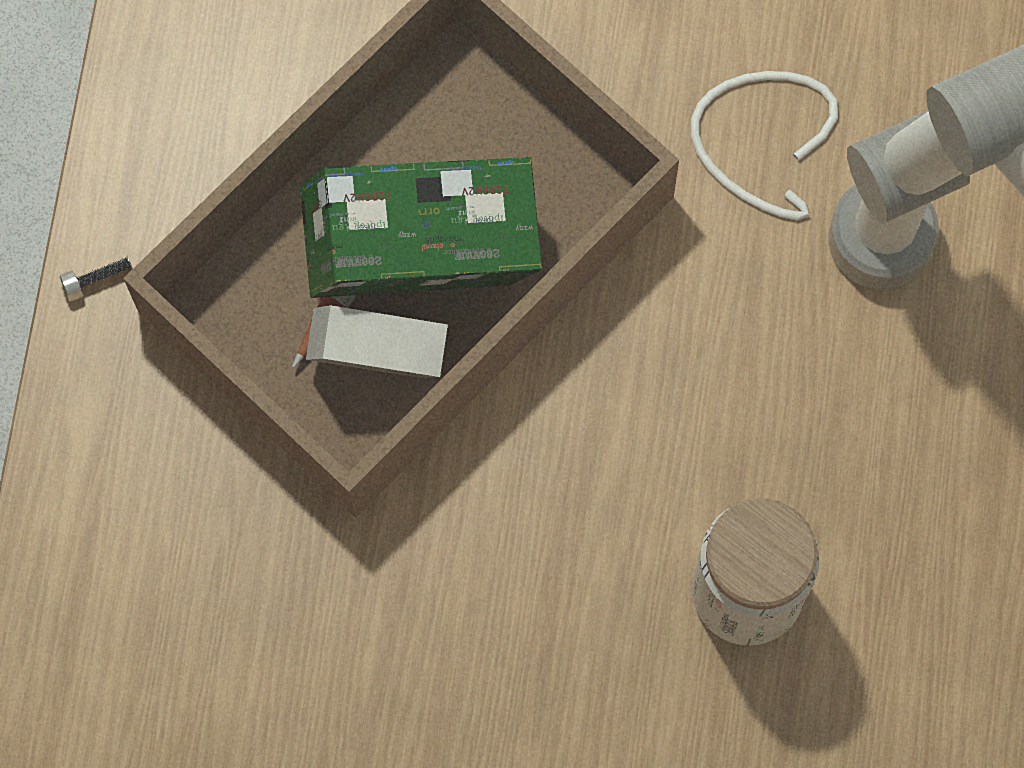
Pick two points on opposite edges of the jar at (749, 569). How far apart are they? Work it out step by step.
Real size: about 6.9 cm
Endpoints: (701, 550), (808, 593)
Size in the image = sqrt((808 - 701)^2 + (593 - 550)^2) = 115 px
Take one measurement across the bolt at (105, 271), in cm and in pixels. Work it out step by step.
Real size: about 4.6 cm
Endpoints: (64, 288), (130, 262)
Size in the image = sqrt((130 - 64)^2 + (288 - 262)^2) = 71 px
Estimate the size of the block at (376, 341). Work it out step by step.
Real size: about 8.7 cm
Endpoints: (310, 331), (443, 352)
Size in the image = sqrt((443 - 310)^2 + (352 - 331)^2) = 135 px
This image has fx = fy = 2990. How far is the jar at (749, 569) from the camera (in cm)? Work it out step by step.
Distance = focal length * real size / size in the image = 2990 * 6.9 / 115 = 179.4 cm
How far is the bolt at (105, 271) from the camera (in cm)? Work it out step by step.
Distance = focal length * real size / size in the image = 2990 * 4.6 / 71 = 193.7 cm
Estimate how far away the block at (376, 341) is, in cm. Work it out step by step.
Distance = focal length * real size / size in the image = 2990 * 8.7 / 135 = 192.7 cm
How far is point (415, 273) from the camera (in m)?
1.863
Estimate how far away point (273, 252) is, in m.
1.963
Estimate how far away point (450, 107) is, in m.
1.989
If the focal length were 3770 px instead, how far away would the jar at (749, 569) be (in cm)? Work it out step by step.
Distance = focal length * real size / size in the image = 3770 * 6.9 / 115 = 226.2 cm
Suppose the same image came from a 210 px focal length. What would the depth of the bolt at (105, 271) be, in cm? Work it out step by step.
Distance = focal length * real size / size in the image = 210 * 4.6 / 71 = 13.6 cm
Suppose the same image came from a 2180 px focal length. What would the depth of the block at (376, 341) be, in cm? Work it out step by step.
Distance = focal length * real size / size in the image = 2180 * 8.7 / 135 = 140.5 cm
